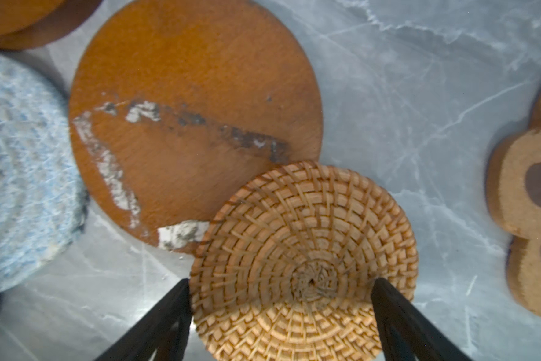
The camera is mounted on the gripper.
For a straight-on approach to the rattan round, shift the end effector 7 mm right and 22 mm up.
